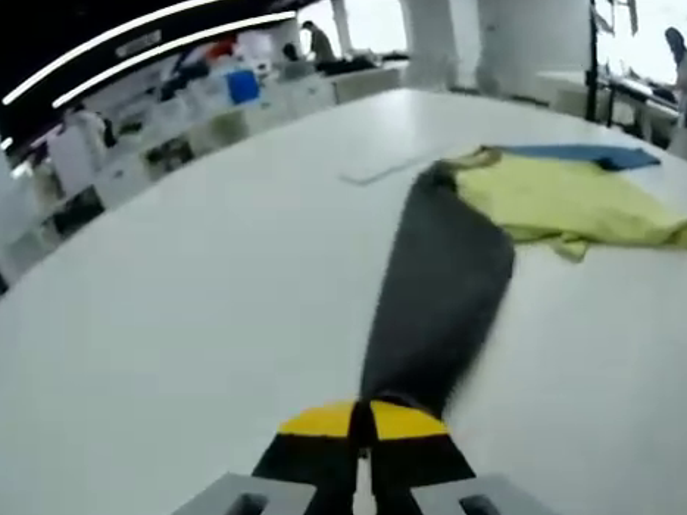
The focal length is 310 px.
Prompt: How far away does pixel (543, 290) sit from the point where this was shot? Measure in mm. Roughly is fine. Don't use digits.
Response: Two hundred forty millimetres.

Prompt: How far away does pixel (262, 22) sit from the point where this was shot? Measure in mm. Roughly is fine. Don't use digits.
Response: Four thousand nine hundred sixty-nine millimetres.

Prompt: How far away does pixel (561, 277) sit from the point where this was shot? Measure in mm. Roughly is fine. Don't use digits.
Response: Two hundred forty-five millimetres.

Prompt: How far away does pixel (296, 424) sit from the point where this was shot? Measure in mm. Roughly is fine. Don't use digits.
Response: Ninety-two millimetres.

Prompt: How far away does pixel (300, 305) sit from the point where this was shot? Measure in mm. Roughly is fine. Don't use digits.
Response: Two hundred eighty-six millimetres.

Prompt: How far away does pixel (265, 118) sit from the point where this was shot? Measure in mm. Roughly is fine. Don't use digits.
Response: Two thousand one hundred two millimetres.

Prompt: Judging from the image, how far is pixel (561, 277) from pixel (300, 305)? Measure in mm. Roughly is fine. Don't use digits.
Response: Two hundred fifty-two millimetres.

